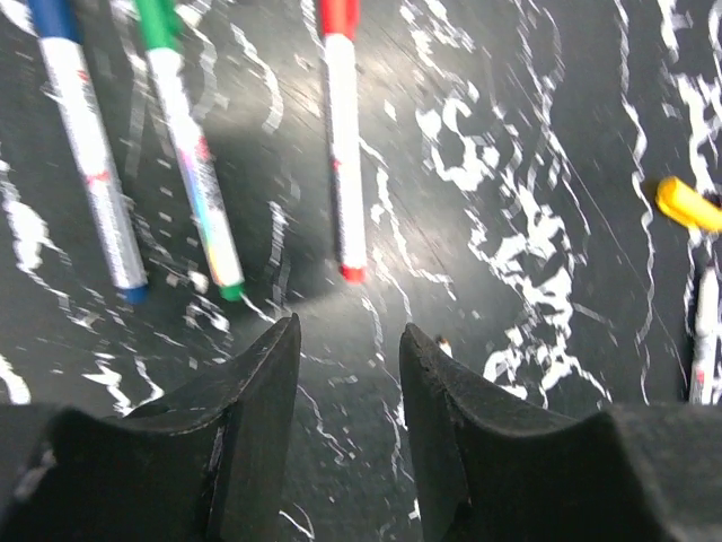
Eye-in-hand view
- the spot at pixel column 503, row 19 distance from viewpoint: 19.1 centimetres
- the spot at pixel column 489, row 182 depth: 21.1 centimetres
- distance from the spot at pixel column 503, row 19 to the spot at pixel column 489, row 182: 7.0 centimetres
- the spot at pixel column 264, row 474 distance from lens: 9.6 centimetres
- the spot at pixel column 305, row 302 camera distance: 20.8 centimetres
- est. distance the spot at pixel column 264, row 474 to the spot at pixel column 499, row 350: 17.3 centimetres
- the spot at pixel column 377, row 33 vs the spot at pixel column 499, row 350 farther: The spot at pixel column 499, row 350
